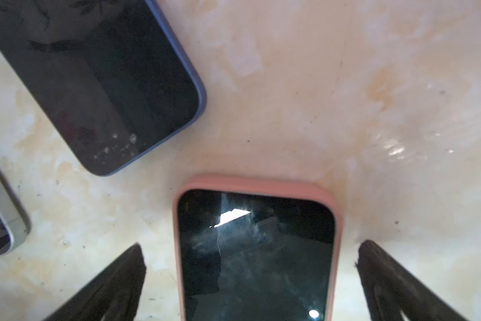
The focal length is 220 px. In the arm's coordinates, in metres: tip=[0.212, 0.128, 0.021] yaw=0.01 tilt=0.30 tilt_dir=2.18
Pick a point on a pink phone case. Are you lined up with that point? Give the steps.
Pink phone case: pixel (251, 182)
Spot straight below the gripper: (255, 247)
Offset right in the picture ≈ -0.003 m
Offset up in the picture ≈ 0.028 m
Picture right, in the arm's axes = (cos(yaw), sin(yaw)) = (cos(0.01), sin(0.01)) = (1.000, 0.010)
Picture up, in the arm's axes = (-sin(yaw), cos(yaw)) = (-0.010, 1.000)
Move = offset right × picture right + offset up × picture up = -0.003 × (1.000, 0.010) + 0.028 × (-0.010, 1.000) = (-0.003, 0.028) m
Target = tip + move = (0.212, 0.128) + (-0.003, 0.028) = (0.209, 0.156) m
Length of the move = √((-0.003)² + 0.028²) = 0.028 m
Lined up (within 0.02 m)? 0.028 ≥ 0.02, so no
